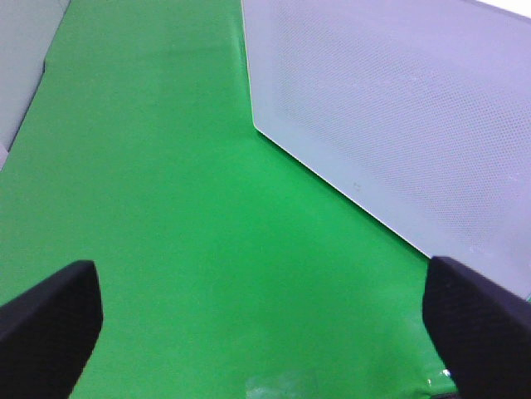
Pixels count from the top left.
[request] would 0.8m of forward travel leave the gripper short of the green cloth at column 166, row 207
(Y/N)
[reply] N
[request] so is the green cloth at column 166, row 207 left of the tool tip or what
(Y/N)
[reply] Y
